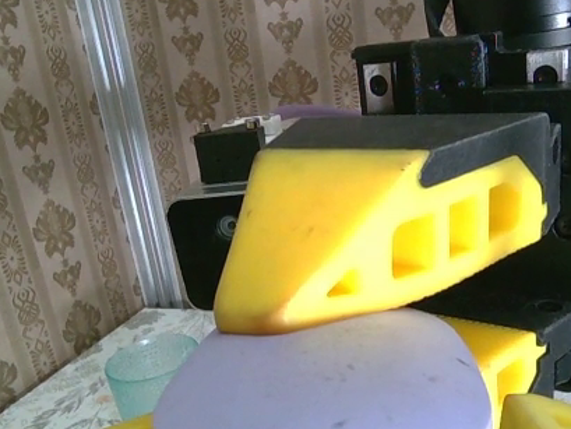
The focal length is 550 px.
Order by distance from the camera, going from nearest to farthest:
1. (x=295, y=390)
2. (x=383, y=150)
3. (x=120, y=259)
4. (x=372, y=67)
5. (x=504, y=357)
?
(x=295, y=390) < (x=383, y=150) < (x=504, y=357) < (x=372, y=67) < (x=120, y=259)

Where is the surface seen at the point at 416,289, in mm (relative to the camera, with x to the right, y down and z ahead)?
(22, 13, 89)

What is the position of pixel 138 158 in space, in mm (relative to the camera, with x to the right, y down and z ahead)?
(-210, -80, 817)

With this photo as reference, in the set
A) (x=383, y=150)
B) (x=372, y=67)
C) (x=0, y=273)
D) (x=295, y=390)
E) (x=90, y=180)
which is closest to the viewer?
(x=295, y=390)

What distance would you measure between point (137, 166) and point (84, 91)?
123 millimetres

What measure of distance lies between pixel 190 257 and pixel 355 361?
4.77 inches

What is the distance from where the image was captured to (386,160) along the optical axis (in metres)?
0.084

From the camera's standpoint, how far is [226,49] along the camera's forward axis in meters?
0.733

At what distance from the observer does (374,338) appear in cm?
7.5

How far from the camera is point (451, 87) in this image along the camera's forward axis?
0.132 m

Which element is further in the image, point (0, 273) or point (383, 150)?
point (0, 273)

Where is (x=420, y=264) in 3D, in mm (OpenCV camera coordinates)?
(23, 9, 91)

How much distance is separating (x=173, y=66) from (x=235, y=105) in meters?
0.102

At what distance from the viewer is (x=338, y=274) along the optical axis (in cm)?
8.0

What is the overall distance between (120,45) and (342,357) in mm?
784

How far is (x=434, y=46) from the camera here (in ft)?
0.432

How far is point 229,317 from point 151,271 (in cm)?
80.1

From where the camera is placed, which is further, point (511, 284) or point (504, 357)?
point (511, 284)

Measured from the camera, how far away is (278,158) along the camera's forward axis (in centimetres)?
9.6

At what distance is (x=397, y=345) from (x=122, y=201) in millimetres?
792

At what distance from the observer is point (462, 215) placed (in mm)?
93

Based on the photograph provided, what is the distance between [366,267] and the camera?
0.268ft

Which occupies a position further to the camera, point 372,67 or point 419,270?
point 372,67
